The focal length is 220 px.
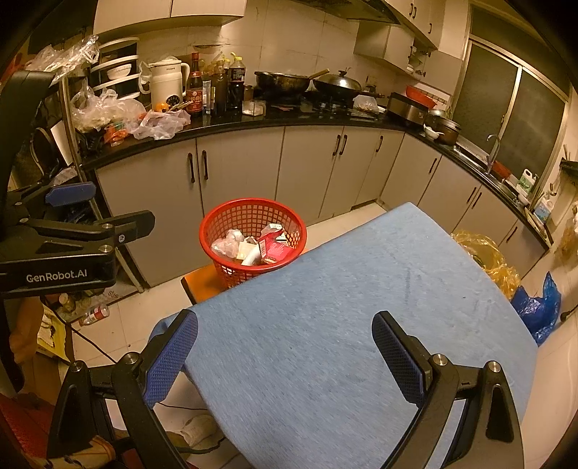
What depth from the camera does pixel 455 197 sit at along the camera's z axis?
4.077 ft

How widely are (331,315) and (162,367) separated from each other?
0.29 metres

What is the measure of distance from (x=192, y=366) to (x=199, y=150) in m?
0.74

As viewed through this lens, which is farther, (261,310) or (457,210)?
(457,210)

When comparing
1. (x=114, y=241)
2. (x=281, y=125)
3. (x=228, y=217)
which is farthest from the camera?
(x=281, y=125)

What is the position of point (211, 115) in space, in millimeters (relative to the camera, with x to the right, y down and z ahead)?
(-293, -543, 751)

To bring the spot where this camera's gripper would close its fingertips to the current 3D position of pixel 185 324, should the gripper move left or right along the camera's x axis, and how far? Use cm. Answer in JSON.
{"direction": "left", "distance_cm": 4.9}

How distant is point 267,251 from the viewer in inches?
16.49

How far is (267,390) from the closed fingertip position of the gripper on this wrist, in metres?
0.18

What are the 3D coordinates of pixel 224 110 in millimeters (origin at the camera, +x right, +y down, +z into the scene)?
(-238, -561, 749)

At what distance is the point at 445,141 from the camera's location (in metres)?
1.32

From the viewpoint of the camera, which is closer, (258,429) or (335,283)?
(258,429)

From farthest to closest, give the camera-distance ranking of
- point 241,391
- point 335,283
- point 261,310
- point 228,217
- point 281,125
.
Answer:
point 281,125 > point 228,217 > point 335,283 > point 261,310 > point 241,391

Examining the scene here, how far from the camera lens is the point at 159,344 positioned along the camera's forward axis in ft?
0.25

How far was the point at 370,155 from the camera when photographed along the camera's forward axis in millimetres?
1360

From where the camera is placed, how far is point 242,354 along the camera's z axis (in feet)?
0.88

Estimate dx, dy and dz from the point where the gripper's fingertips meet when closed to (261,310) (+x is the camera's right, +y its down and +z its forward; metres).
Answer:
(-0.034, 0.053, 0.187)

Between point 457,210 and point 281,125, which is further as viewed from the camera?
point 457,210

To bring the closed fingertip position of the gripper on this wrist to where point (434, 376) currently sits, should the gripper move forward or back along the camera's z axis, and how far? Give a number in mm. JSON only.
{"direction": "back", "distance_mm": 69}

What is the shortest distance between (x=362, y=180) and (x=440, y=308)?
1345 millimetres

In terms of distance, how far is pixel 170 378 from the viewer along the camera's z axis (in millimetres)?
76

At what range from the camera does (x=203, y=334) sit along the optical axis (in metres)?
0.28

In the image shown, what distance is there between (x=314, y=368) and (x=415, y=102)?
1.80 m

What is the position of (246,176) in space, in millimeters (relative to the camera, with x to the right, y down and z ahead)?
(-166, -327, 947)

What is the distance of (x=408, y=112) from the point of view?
4.097ft

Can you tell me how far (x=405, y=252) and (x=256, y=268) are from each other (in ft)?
1.08

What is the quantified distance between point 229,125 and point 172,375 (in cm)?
83.5
